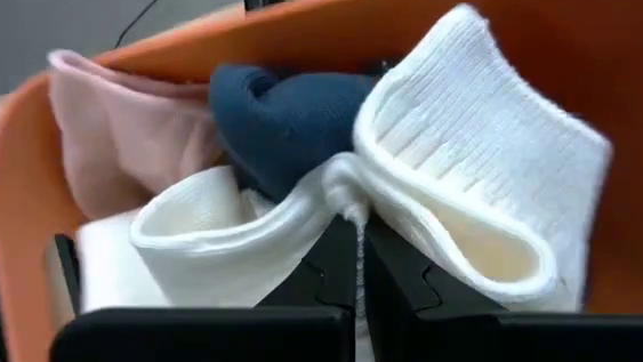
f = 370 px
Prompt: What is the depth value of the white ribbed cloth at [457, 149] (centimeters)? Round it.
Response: 10

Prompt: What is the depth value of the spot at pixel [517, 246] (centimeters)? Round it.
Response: 9

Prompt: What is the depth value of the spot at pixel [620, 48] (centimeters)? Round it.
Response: 10

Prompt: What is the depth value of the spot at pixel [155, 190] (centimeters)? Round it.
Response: 13

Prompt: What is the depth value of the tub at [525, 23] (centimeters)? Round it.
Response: 11

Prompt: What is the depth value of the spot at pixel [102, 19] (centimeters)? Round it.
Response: 118

